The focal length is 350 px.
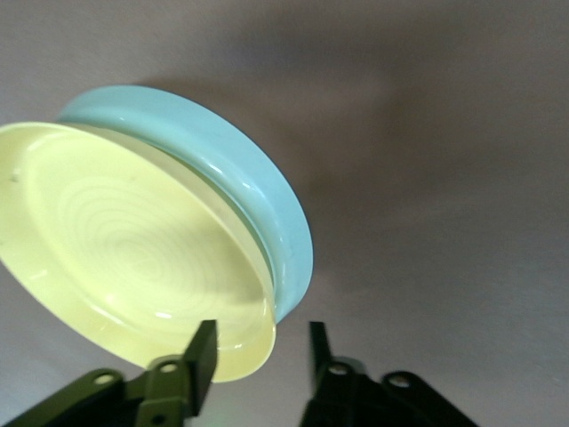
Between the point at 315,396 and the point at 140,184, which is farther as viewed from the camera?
the point at 140,184

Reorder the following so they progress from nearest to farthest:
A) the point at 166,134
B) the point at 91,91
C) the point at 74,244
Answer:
the point at 166,134 → the point at 91,91 → the point at 74,244

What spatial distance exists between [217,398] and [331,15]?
1.089 ft

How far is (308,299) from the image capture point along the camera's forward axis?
0.214 metres

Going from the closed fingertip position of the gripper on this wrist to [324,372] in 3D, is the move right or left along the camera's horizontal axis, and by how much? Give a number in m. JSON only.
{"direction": "right", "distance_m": 0.023}

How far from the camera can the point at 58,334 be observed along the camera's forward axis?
14.11 inches

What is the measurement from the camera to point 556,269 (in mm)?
156

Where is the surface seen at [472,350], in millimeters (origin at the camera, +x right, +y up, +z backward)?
(108, -79, -198)

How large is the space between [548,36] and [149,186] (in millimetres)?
160

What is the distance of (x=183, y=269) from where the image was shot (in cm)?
18.1

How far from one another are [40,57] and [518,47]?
0.698 feet

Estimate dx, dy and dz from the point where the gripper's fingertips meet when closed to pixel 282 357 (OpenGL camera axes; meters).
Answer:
(0.007, -0.048, -0.096)

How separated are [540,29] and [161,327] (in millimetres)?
234

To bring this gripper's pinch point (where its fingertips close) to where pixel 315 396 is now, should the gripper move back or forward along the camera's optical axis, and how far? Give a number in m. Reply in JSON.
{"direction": "back", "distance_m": 0.065}

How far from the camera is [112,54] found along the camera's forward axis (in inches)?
6.31

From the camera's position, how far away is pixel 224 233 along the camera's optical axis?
0.158m

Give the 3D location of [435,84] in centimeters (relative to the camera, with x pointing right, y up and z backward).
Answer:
(5.6, 4.9, -12.9)

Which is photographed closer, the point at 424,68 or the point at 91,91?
the point at 424,68

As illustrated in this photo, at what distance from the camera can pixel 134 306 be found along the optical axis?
21.5 centimetres

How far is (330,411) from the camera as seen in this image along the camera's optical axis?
8.9 cm

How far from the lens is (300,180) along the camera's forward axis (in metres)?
0.169

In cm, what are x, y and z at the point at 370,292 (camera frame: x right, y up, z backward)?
(4.8, -4.4, -19.7)

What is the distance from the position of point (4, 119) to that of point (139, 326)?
150mm

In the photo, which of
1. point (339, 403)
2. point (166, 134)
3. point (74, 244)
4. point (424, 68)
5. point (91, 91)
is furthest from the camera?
point (74, 244)

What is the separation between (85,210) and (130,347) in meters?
0.095

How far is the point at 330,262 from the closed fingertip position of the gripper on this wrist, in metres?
0.056

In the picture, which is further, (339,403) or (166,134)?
(166,134)
